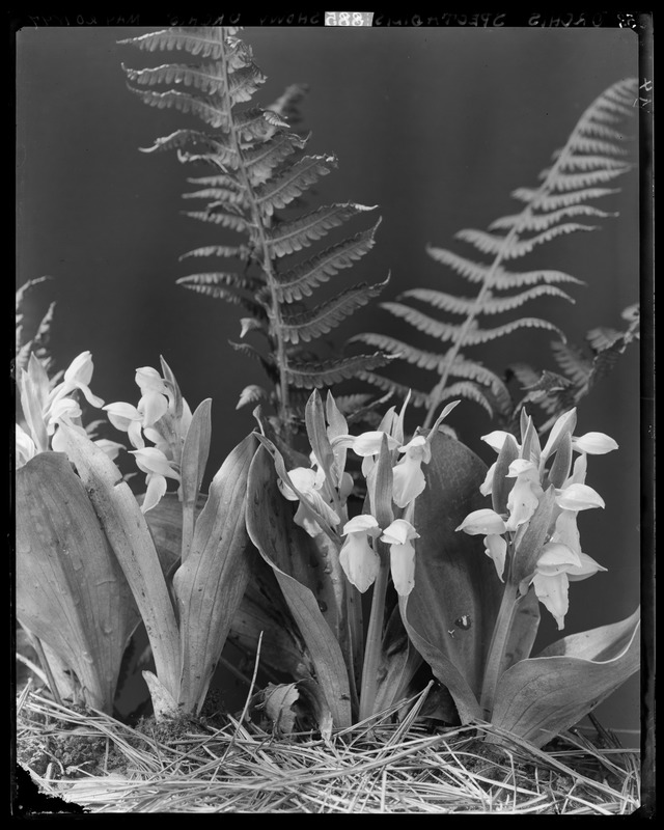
- what is distance of the small fern in background at (257,211) to the camera
A: 102.4 centimeters B: 27.4 centimeters C: 53.0 centimeters
- C
- Distance of the fern stem at (264,264) relative to the small fern in background at (257,211)?
A: 24.9 centimeters B: 11.4 centimeters C: 5.2 centimeters D: 2.4 centimeters
- D
